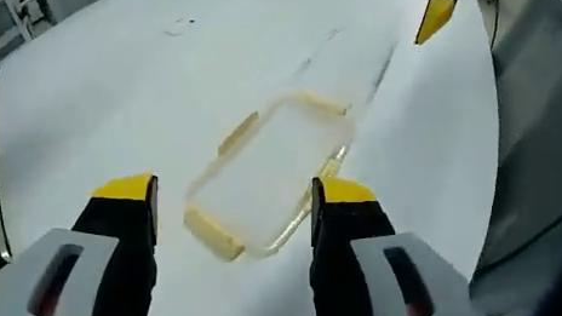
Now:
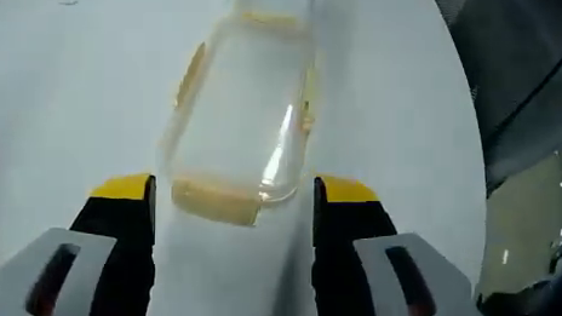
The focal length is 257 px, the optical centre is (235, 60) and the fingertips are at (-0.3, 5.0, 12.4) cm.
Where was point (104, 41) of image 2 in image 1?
[186, 77]
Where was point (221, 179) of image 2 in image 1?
[224, 220]
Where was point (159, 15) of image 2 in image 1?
[237, 69]
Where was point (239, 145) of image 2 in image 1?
[251, 201]
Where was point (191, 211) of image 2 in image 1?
[194, 232]
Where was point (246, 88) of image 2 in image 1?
[278, 159]
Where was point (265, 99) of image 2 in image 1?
[289, 173]
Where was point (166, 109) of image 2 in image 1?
[210, 155]
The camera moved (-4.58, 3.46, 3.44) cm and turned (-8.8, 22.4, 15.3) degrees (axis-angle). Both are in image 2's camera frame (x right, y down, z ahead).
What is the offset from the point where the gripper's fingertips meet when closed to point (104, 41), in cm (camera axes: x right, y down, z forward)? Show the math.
Same point in image 1: (186, 77)
Lens distortion: too large to triangulate
Depth ≈ 29.7 cm
Right of the camera ≈ -16.6 cm
Down from the camera ≈ -2.4 cm
Offset = (right, down, depth) - fingertips = (-16.6, -2.4, 29.7) - (-0.3, 5.0, 12.4) = (-16.3, -7.4, 17.3) cm
Between the fingers? no
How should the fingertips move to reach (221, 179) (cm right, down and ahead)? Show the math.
Same point in image 1: (224, 220)
Lens distortion: too large to triangulate
Depth ≈ 17.7 cm
Right of the camera ≈ -1.0 cm
Down from the camera ≈ 8.9 cm
Offset = (right, down, depth) - fingertips = (-1.0, 8.9, 17.7) - (-0.3, 5.0, 12.4) = (-0.7, 3.9, 5.3) cm
Between the fingers? no
